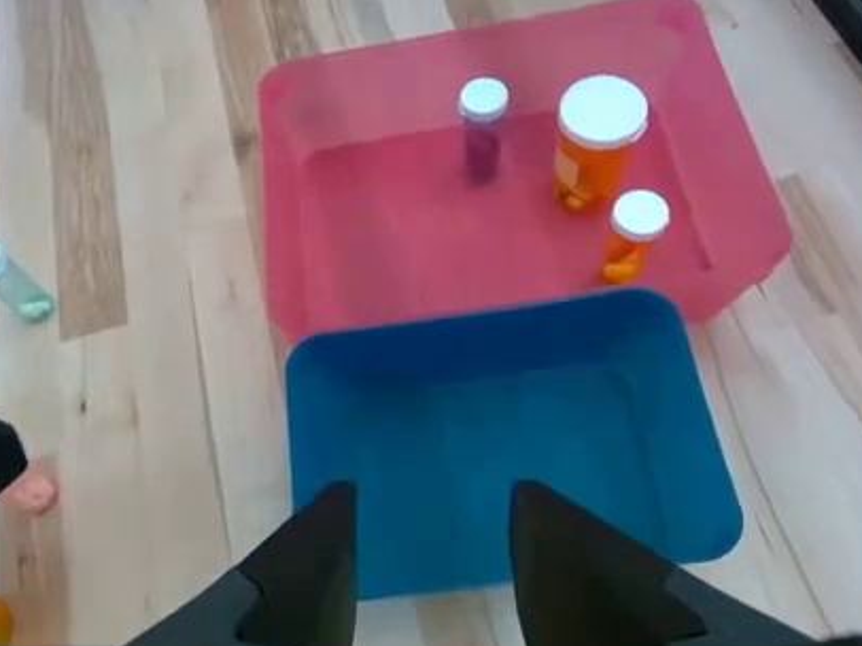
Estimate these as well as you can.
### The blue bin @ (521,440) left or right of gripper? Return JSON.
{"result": "right"}

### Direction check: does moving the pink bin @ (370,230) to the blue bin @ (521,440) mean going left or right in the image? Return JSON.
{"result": "right"}

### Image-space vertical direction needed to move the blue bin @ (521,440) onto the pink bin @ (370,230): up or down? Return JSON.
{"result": "up"}

